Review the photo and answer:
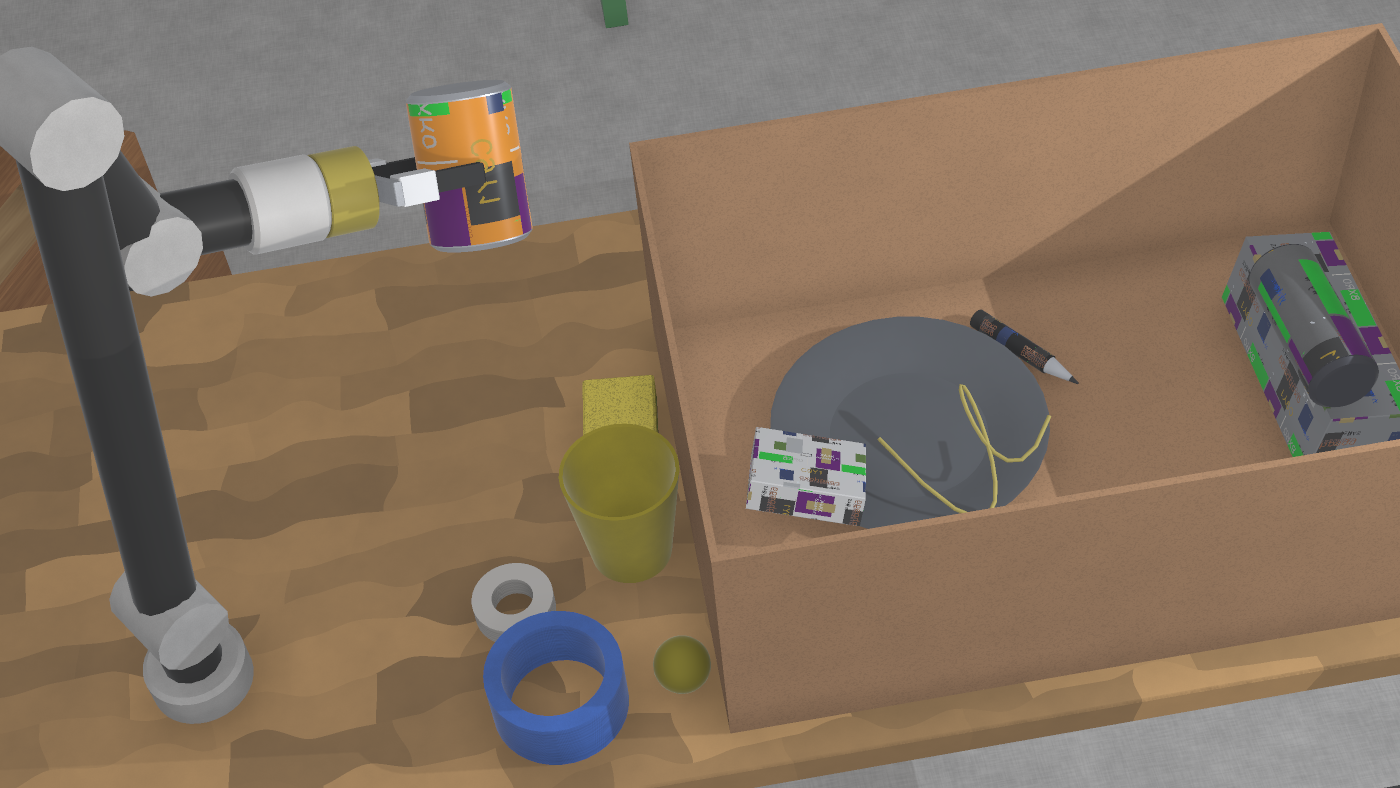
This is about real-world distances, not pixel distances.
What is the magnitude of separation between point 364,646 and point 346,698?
0.152 ft

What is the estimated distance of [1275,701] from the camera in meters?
2.351

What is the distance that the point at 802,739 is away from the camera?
1.442m

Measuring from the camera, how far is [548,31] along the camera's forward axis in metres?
3.214

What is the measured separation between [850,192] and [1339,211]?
435 mm

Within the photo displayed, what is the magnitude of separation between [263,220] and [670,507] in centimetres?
37.5

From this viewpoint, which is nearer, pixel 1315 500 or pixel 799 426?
pixel 1315 500

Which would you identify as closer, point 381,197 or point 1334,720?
point 381,197

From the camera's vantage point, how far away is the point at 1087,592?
1.378m

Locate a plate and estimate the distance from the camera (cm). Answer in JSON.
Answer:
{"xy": [919, 413], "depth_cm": 161.7}

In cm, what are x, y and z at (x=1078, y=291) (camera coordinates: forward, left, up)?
(169.4, -32.3, 8.7)

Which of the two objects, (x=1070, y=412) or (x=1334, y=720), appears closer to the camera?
(x=1070, y=412)

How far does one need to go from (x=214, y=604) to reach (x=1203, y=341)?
823 millimetres

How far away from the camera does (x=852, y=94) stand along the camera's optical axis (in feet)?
10.071

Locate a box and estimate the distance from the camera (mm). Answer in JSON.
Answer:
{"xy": [807, 476], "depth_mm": 1514}

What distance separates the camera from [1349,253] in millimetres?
1691

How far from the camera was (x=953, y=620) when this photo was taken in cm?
137.9

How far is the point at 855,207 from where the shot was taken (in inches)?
63.75

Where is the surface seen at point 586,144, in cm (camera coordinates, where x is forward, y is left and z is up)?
(303.9, 17.4, 38.2)
